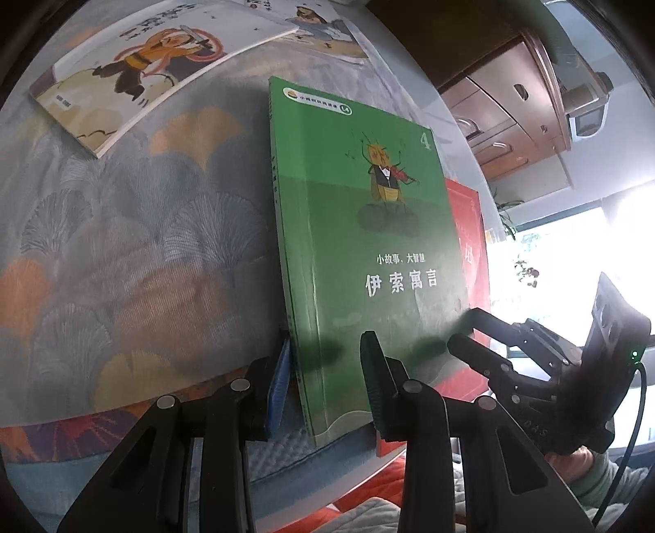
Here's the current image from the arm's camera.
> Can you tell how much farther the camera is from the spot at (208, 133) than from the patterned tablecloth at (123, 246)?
1.0 inches
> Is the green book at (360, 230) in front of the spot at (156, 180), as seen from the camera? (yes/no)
no
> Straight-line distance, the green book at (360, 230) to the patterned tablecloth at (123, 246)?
5.2 inches
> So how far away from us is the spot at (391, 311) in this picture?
5.9 inches
